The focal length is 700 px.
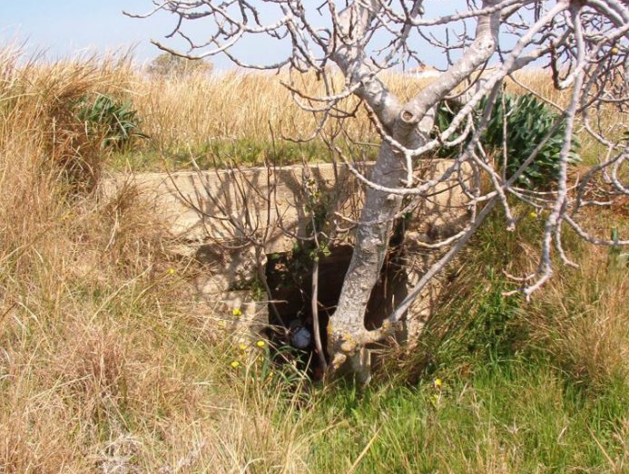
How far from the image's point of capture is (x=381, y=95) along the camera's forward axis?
12.7 ft

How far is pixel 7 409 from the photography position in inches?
115

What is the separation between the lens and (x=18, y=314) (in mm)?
3541

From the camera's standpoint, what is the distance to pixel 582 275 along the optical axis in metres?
4.22

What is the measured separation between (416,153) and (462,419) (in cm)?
191

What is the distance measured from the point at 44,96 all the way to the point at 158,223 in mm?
1215

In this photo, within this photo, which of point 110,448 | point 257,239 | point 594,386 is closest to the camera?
point 110,448

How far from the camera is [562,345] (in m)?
4.02

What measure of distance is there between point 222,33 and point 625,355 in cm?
277

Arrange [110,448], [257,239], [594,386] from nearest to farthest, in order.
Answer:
[110,448], [594,386], [257,239]

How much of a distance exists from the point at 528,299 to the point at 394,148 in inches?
62.1

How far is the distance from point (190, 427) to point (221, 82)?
4.44 metres

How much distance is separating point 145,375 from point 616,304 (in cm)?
261

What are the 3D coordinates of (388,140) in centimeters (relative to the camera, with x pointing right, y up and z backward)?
(26, 34, -247)

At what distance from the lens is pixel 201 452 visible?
9.90 feet

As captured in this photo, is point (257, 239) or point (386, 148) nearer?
point (386, 148)

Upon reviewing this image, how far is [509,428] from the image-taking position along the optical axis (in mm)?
3473

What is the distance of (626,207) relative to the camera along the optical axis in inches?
199

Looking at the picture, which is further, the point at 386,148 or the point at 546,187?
the point at 546,187

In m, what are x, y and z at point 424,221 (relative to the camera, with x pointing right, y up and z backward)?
(0.80, 0.11, -5.09)

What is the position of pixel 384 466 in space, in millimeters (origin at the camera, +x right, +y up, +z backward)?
(343, -1126, -3440)

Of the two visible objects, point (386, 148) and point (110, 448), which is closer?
point (110, 448)

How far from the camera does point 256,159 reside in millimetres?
5185
